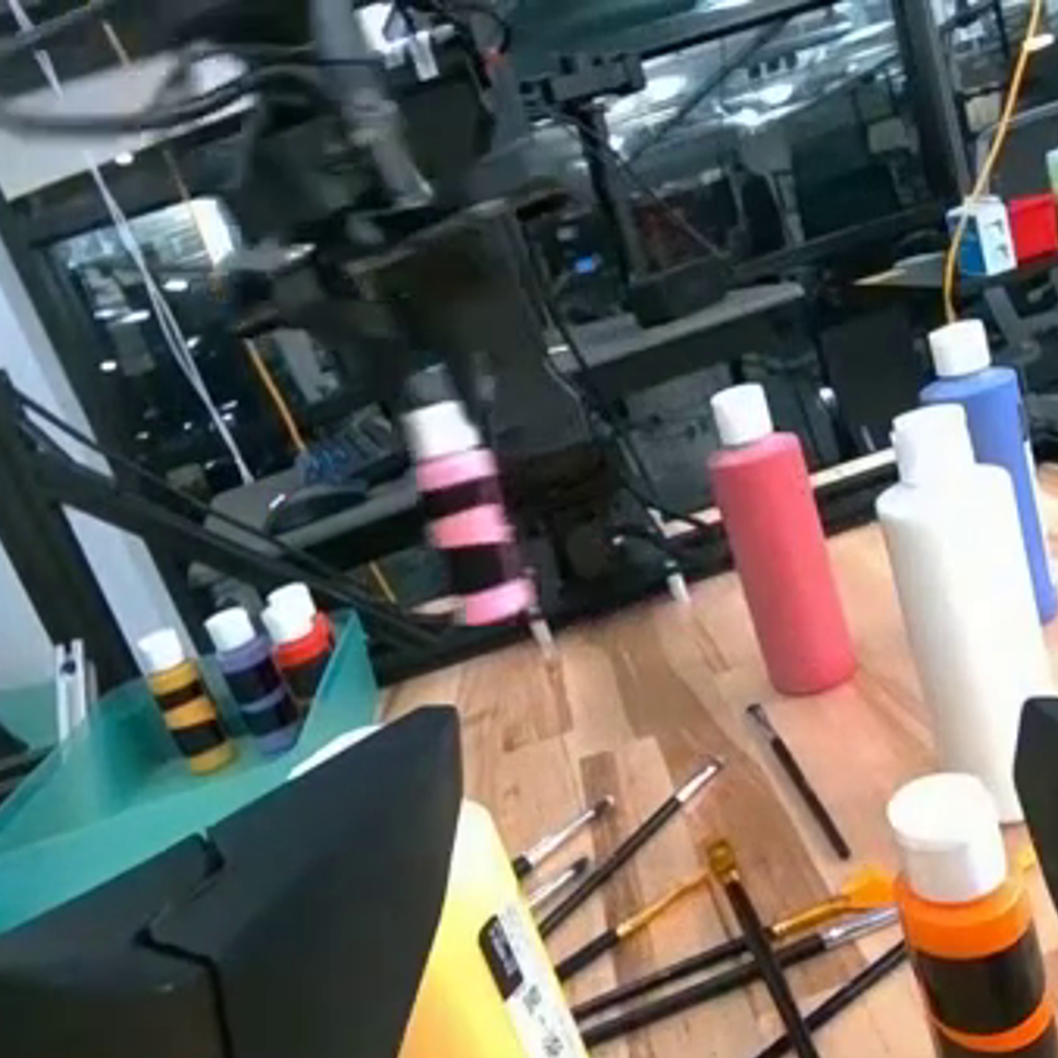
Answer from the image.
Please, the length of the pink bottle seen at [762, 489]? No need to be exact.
17 centimeters
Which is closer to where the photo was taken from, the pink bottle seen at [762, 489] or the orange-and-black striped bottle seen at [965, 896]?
the orange-and-black striped bottle
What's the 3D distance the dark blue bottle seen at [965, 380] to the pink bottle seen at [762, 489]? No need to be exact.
12 centimeters
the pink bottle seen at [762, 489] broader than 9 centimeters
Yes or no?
no
